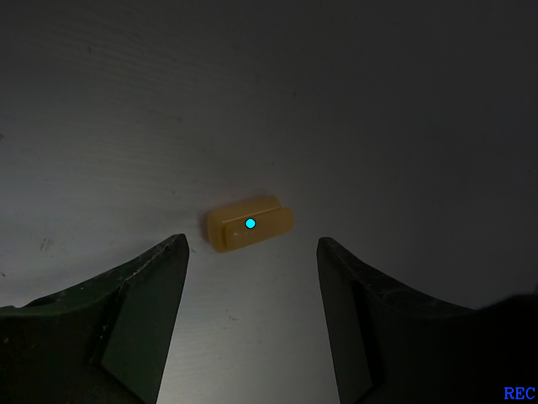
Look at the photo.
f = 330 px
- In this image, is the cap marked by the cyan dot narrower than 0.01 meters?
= No
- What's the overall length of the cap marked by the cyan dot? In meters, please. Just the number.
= 0.050
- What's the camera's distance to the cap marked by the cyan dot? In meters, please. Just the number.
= 0.172
